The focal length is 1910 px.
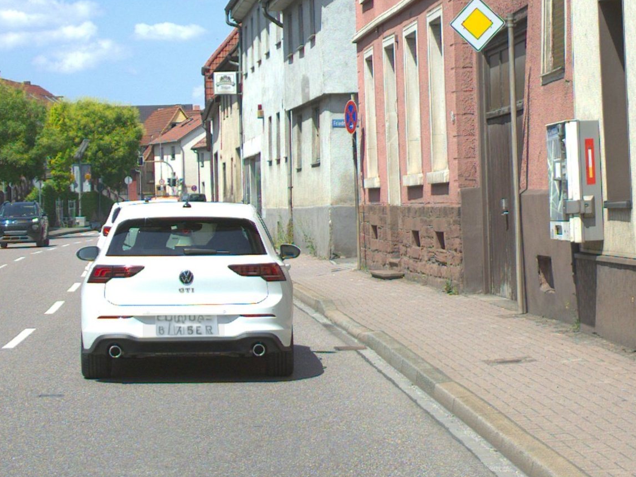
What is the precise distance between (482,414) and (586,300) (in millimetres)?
5616

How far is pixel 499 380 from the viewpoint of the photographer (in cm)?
1413

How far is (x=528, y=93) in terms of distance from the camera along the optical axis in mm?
19553

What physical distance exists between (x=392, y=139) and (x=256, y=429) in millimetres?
20242

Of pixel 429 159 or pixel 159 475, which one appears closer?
pixel 159 475

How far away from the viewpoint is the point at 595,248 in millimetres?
15978

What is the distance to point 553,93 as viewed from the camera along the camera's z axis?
1956 cm

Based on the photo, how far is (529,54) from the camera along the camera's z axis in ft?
64.7

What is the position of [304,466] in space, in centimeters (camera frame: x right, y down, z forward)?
(-7, 126, 1064)

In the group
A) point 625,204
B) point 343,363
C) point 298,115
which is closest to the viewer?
point 625,204

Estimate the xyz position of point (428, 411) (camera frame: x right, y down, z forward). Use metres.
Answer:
(0.78, 1.21, 13.46)

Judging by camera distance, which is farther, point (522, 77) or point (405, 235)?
point (405, 235)

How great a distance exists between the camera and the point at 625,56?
15671 mm

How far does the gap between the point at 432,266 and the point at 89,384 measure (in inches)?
516

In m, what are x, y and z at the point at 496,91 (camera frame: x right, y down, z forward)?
(2.26, -1.85, 24.08)

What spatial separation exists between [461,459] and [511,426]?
2.44 ft

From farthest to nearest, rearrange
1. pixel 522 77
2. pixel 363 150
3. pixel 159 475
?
pixel 363 150, pixel 522 77, pixel 159 475

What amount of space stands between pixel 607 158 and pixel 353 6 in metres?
22.6

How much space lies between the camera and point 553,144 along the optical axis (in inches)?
767

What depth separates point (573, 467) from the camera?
985 cm

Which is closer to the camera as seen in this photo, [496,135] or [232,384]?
[232,384]

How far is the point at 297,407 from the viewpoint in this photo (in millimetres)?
13726

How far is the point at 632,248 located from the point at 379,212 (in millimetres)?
18128
